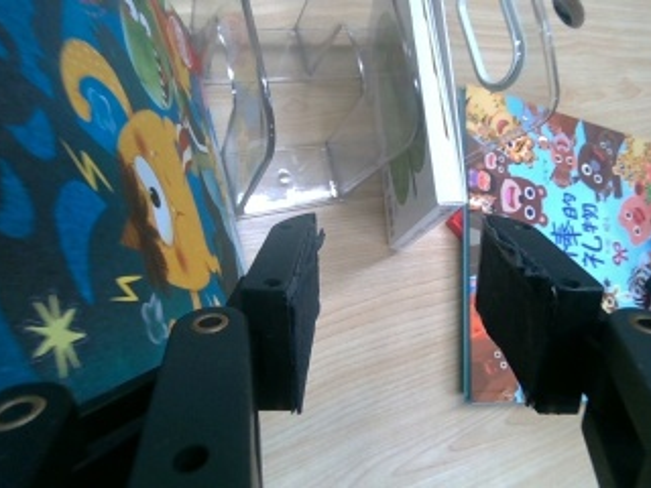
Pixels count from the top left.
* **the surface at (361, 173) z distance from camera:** 11 in.
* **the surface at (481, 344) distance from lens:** 13 in.
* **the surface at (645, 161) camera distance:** 17 in.
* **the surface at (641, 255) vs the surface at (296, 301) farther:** The surface at (641, 255).
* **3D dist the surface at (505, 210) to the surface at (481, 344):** 5 in.
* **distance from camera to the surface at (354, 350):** 13 in.
